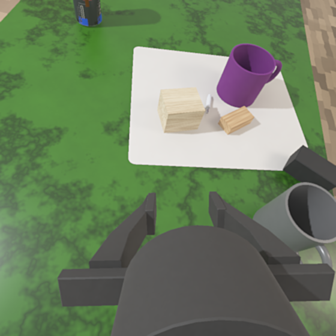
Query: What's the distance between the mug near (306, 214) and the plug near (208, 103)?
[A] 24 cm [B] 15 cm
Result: A
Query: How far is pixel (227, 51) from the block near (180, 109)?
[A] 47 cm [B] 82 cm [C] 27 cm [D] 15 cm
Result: C
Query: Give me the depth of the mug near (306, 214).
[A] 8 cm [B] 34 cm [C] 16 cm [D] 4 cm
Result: B
